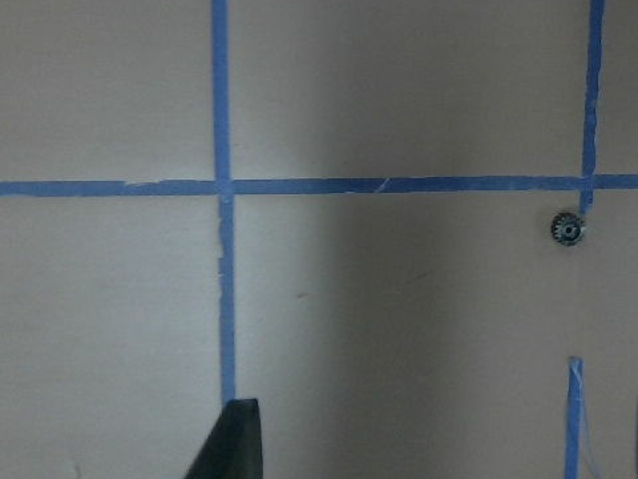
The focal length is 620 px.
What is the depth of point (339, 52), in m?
0.401
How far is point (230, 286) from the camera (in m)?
0.414
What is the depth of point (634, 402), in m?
0.442
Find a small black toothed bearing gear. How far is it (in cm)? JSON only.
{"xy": [569, 225], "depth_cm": 41.8}
